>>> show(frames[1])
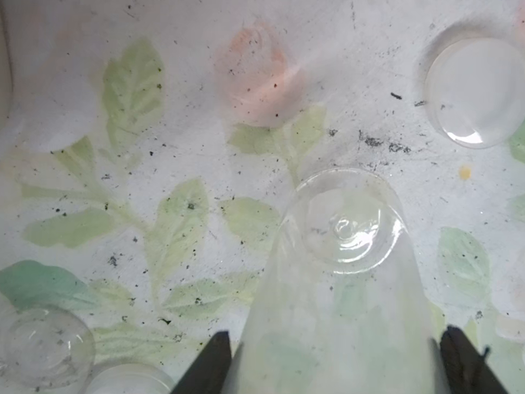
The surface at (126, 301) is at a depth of 0.240 m.
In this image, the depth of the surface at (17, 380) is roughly 0.263 m.
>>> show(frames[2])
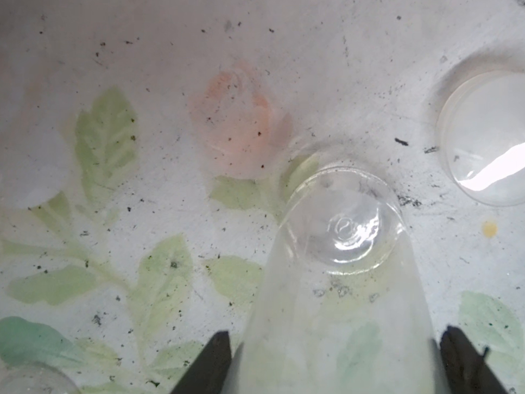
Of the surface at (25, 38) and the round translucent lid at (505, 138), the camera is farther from the surface at (25, 38).
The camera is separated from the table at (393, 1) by 0.139 m.
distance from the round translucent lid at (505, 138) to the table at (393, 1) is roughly 0.077 m
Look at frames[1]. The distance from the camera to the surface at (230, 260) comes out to 0.227 m.
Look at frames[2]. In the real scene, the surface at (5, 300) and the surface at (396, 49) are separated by 0.229 m, point to point.
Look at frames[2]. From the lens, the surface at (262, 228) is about 0.187 m away.
